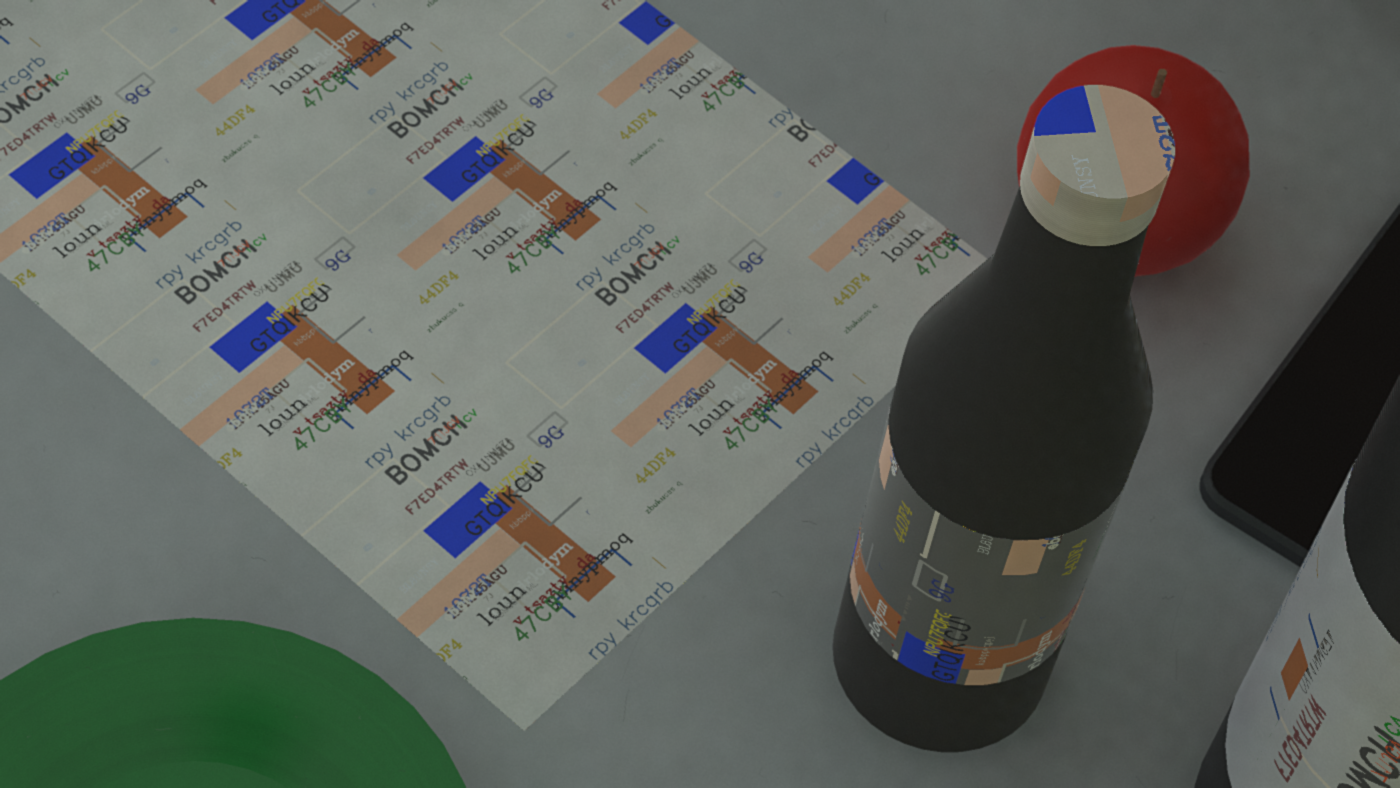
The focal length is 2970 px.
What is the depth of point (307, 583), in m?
0.813
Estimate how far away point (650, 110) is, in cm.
91.1
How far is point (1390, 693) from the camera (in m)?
0.664
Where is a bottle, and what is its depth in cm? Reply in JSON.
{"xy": [1008, 442], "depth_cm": 67.8}
